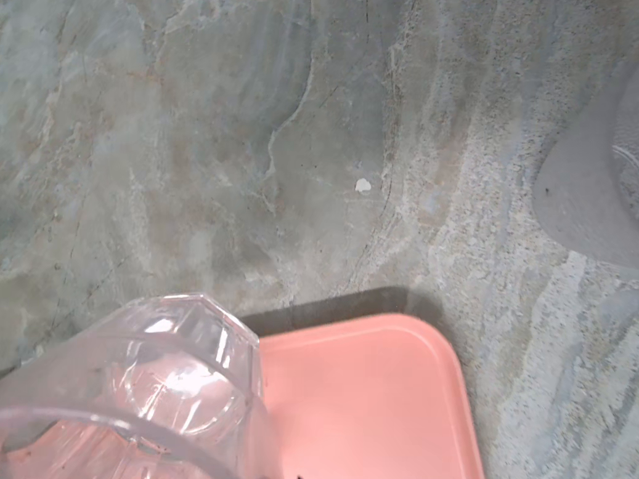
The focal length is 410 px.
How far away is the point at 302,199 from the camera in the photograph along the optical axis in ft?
0.812

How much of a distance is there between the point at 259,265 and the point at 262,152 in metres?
0.064

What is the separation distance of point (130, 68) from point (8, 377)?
21.1cm

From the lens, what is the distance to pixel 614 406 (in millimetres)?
221

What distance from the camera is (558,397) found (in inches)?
8.84

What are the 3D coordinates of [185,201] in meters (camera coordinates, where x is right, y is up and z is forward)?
(-0.085, 0.022, 0.256)

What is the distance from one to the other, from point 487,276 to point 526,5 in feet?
0.449

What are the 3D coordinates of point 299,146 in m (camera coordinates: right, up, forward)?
(-0.013, 0.051, 0.250)

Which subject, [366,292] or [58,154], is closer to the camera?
[366,292]

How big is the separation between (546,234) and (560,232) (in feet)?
0.071

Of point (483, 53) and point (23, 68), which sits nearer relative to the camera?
point (483, 53)

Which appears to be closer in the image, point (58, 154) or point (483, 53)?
point (483, 53)

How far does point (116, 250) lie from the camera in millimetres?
260

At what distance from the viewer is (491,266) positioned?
0.764 feet

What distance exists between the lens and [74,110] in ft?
0.886

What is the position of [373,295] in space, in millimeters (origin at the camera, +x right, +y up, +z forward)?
(29, -30, 239)

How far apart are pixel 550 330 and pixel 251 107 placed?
0.203 m

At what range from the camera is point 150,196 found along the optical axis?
26.0 centimetres

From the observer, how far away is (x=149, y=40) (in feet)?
0.875

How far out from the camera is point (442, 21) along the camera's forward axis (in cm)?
24.6

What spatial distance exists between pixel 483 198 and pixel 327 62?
0.374 feet
